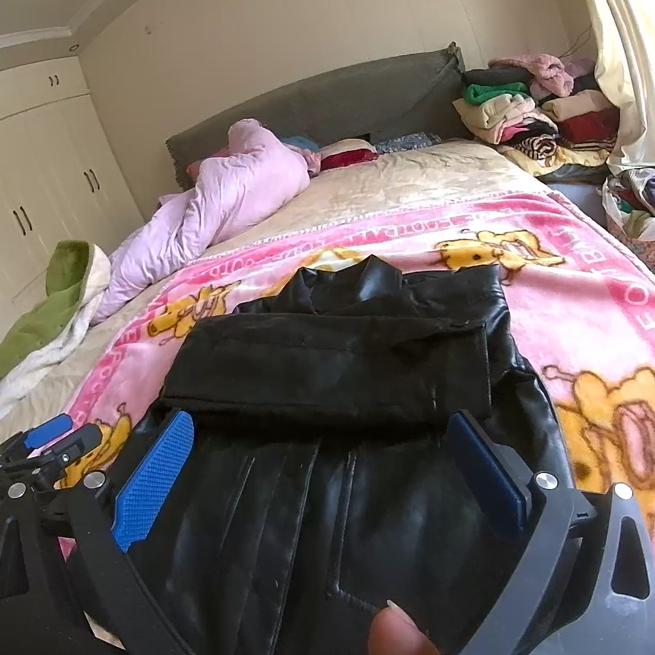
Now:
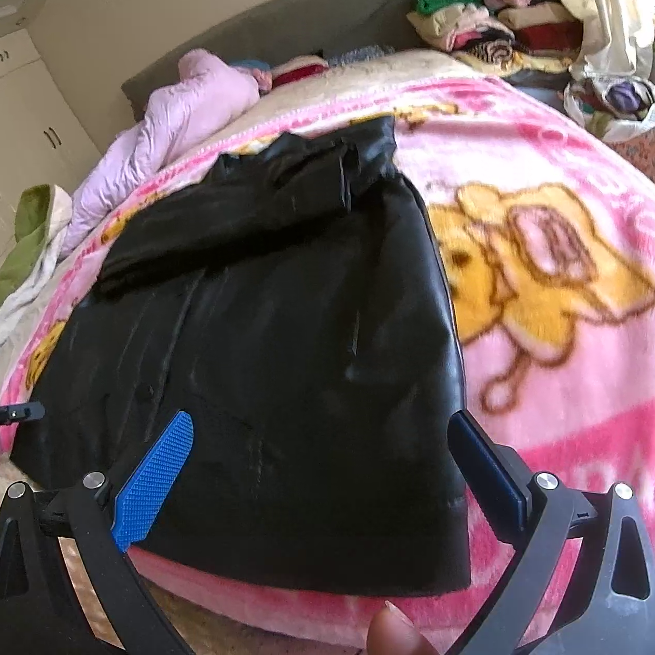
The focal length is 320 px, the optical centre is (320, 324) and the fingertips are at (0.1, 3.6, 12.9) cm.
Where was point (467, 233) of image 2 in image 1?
[584, 439]
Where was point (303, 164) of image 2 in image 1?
[435, 339]
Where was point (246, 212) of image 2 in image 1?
[366, 387]
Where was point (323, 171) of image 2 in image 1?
[467, 367]
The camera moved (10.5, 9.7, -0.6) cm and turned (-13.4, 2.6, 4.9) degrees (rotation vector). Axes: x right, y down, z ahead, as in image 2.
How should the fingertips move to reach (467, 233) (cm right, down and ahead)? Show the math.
Match in image 1: (584, 439)
Lens distortion: too large to triangulate
Depth ≈ 21.0 cm
Right of the camera ≈ 10.8 cm
Down from the camera ≈ -6.7 cm
From the fingertips = (right, down, depth) - fingertips = (10.8, -6.7, 21.0) - (0.1, 3.6, 12.9) = (10.7, -10.3, 8.1) cm
Between the fingers? no
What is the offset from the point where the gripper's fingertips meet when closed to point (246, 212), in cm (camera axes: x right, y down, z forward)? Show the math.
Match in image 1: (366, 387)
Lens distortion: small
Corrected for the turn = (366, 387) rotated by (13.4, -2.6, -4.9) degrees = (352, 308)
Disparity in x = 352 - 246 = 106 px
Pixels from centre = 352 - 320 = 32 px
Depth = (focal length * move right - pixels from centre * move ahead) / disparity = (320 * 10.5 - 32 * (-0.6)) / 106 = (3360 - (-19.2)) / 106 = 3379.2 / 106 = 31.9 cm
Right of the camera ≈ -7.9 cm
Down from the camera ≈ -12.0 cm
From the fingertips = (right, down, depth) - fingertips = (-7.9, -12.0, 31.9) - (0.1, 3.6, 12.9) = (-8.0, -15.6, 19.0) cm
Between the fingers? no
